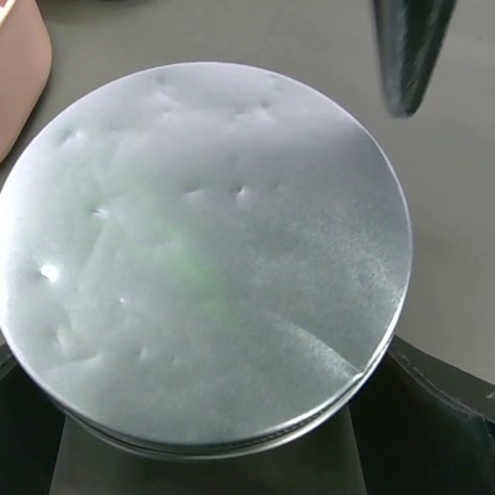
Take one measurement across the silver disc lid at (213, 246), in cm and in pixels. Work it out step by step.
Actual span ≈ 7.9 cm
Edges: (57, 403), (347, 113)
Span in pixels = √((347 − 57)² + (403 − 113)²) = 410 px
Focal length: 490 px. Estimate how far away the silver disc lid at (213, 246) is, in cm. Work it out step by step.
Distance from the camera = focal length × actual span / span in pixels = 490 × 7.9 / 410 = 9.4 cm
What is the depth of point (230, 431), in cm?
7.9
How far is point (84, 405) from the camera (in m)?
0.082
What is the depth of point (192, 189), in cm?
9.5
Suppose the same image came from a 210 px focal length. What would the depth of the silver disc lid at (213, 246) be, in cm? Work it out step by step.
Distance from the camera = focal length × actual span / span in pixels = 210 × 7.9 / 410 = 4.0 cm
